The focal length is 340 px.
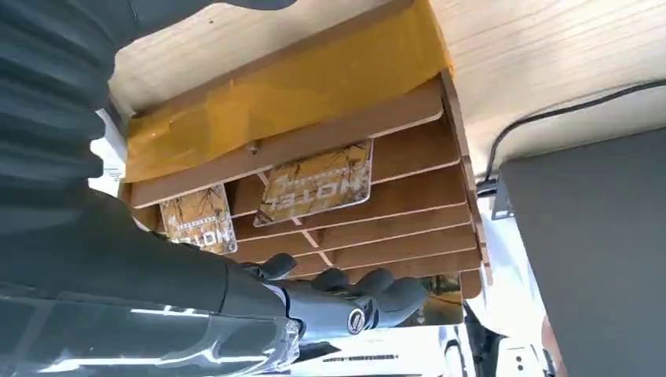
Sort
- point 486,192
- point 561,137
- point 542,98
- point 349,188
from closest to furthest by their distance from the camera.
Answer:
point 349,188
point 542,98
point 561,137
point 486,192

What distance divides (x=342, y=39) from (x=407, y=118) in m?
0.060

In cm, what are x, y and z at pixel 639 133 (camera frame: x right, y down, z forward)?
(30.0, -5.6, 33.0)

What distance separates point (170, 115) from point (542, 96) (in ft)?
0.897

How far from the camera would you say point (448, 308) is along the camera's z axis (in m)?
0.223

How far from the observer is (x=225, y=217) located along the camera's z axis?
0.207 metres

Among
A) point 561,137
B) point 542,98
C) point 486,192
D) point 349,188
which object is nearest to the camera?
point 349,188

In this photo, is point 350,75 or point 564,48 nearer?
point 350,75

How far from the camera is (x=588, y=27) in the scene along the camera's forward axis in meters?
0.203

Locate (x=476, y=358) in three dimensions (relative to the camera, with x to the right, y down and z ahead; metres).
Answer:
(0.790, 0.925, 1.863)

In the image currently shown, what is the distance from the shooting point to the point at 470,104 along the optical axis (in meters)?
0.266

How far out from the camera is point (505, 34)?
0.202 metres

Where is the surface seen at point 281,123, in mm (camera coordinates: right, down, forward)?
(-27, -35, 176)

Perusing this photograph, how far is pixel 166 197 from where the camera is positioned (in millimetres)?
200

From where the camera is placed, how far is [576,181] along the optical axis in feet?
1.068

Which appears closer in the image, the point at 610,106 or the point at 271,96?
the point at 271,96

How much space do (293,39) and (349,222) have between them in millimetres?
109

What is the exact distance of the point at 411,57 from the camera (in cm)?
15.6

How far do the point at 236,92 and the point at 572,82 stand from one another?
0.797ft

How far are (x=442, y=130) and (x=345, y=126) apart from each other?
5.1cm

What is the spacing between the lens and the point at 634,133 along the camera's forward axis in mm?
330

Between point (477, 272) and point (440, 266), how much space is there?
0.034m

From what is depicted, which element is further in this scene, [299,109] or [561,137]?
[561,137]
